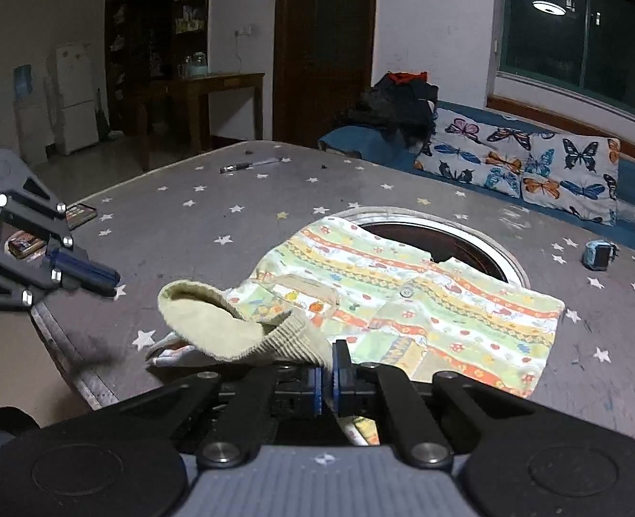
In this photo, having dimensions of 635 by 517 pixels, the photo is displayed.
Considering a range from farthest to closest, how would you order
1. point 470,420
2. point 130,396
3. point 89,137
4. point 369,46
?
point 89,137
point 369,46
point 130,396
point 470,420

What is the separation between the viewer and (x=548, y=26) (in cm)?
183.1

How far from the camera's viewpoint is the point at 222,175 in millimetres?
680

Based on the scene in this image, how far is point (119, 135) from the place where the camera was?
13.021 ft

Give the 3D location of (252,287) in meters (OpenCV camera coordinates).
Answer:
(-0.063, 0.028, 0.340)

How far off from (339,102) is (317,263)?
237.8cm

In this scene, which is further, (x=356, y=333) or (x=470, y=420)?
(x=356, y=333)

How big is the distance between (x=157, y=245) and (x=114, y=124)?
470.7 cm

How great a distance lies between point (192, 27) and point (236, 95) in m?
1.067

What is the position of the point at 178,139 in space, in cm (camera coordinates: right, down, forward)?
(-147.4, -125.3, 340.9)

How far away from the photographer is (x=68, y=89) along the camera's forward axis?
3218 mm

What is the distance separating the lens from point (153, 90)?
8.463 feet

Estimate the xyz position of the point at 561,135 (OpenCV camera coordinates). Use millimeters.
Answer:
(1336, -679, 1527)

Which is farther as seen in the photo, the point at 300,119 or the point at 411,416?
the point at 300,119

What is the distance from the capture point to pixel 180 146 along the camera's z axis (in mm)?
3344

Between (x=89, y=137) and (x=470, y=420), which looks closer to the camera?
(x=470, y=420)

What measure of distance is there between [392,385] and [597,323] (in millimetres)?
401

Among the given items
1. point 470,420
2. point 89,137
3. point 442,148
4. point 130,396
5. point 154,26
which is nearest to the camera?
point 470,420

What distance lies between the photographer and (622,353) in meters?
0.279

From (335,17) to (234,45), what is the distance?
0.999 metres

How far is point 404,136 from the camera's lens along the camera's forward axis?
1880 mm

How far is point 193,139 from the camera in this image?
7.805ft

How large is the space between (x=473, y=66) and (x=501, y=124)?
44.6 cm
